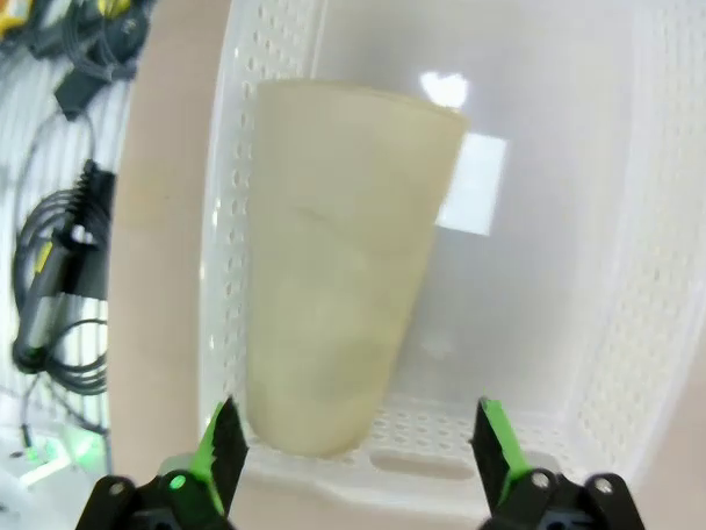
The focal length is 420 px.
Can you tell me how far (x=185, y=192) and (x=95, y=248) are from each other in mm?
231

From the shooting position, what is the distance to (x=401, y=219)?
140mm

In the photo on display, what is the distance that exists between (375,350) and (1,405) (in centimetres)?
62.3

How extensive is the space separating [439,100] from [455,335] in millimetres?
135

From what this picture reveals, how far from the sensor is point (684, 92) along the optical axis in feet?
0.669

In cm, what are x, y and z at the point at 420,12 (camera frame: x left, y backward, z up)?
(-4.1, -22.3, 15.5)

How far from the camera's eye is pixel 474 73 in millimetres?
222

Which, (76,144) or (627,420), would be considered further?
(76,144)

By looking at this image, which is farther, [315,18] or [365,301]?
[315,18]

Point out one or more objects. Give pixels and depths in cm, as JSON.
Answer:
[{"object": "cup", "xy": [331, 270], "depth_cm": 14.5}]

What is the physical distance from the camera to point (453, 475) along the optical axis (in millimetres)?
238

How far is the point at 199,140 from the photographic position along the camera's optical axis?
9.57 inches

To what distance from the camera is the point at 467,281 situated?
0.230 meters

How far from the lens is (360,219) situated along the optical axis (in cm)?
13.6

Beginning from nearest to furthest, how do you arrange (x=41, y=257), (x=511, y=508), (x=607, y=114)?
(x=511, y=508), (x=607, y=114), (x=41, y=257)

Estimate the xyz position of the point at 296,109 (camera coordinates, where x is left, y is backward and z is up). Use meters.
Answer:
(0.018, -0.128, 0.050)

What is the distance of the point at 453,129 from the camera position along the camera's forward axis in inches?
5.35

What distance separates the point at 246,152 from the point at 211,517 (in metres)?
0.126
